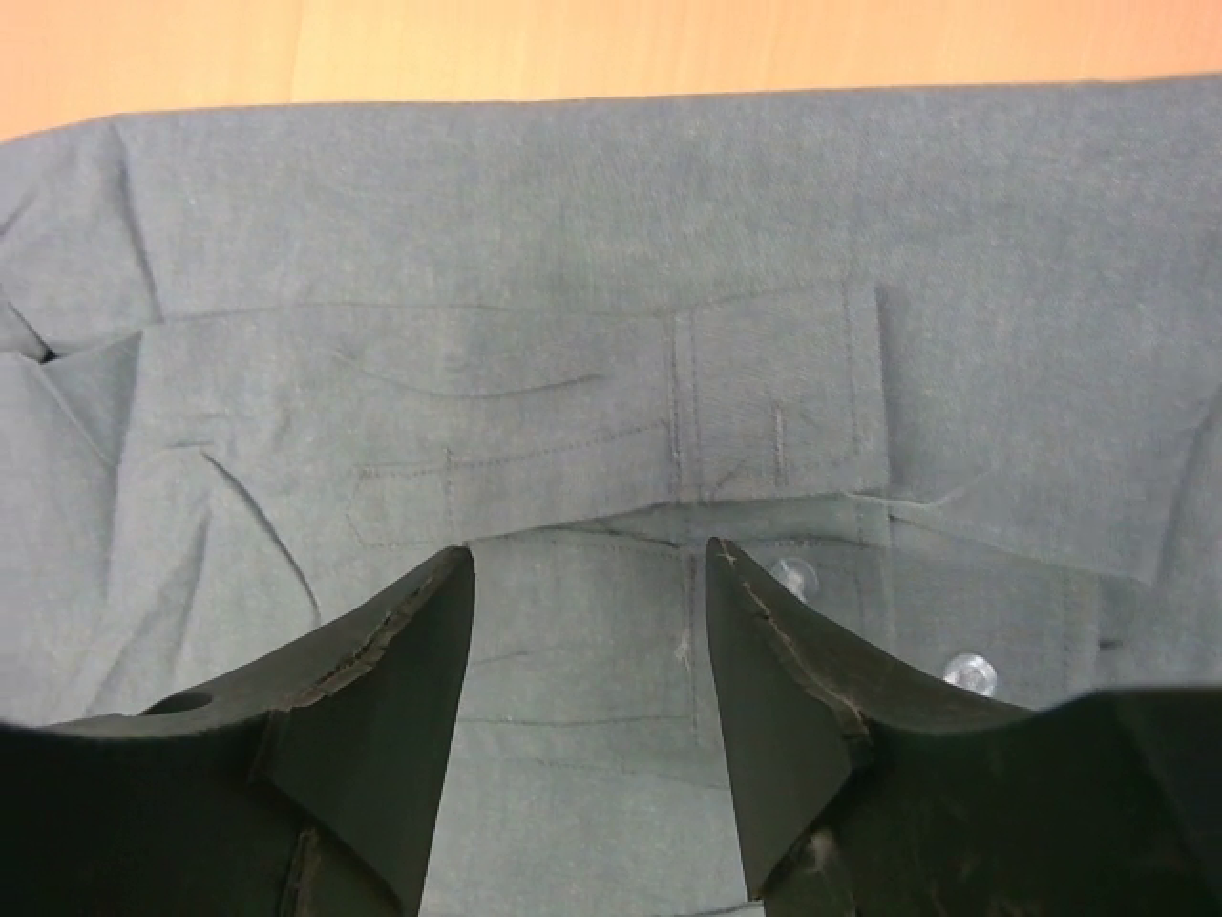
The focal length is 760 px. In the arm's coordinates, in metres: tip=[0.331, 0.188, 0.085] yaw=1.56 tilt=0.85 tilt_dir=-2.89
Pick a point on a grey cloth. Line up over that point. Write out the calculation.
Grey cloth: at (888, 339)
Where the gripper would land: (654, 522)
Error right in the picture ~ 0.059 m
Error up in the picture ~ 0.046 m
Picture right, in the arm's axes = (cos(yaw), sin(yaw)) = (cos(1.56), sin(1.56)) = (0.011, 1.000)
Picture up, in the arm's axes = (-sin(yaw), cos(yaw)) = (-1.000, 0.011)
Move = error right * picture right + error up * picture up = 0.059 * (0.011, 1.000) + 0.046 * (-1.000, 0.011) = (-0.045, 0.060) m
New position = tip + move = (0.331, 0.188) + (-0.045, 0.060) = (0.286, 0.248) m
Length of the move = sqrt((-0.045)**2 + 0.060**2) = 0.075 m
Lined up before moving (within 0.02 m)? 0.075 >= 0.02, so no
